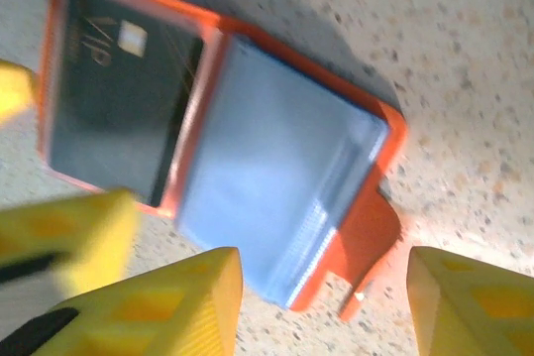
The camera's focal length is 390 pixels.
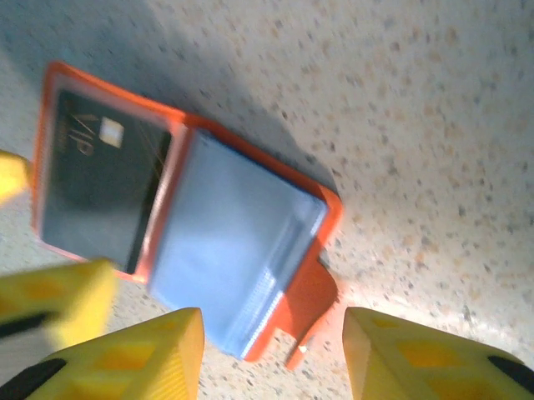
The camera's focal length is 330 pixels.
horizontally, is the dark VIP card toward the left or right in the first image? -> left
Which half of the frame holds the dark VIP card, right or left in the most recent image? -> left
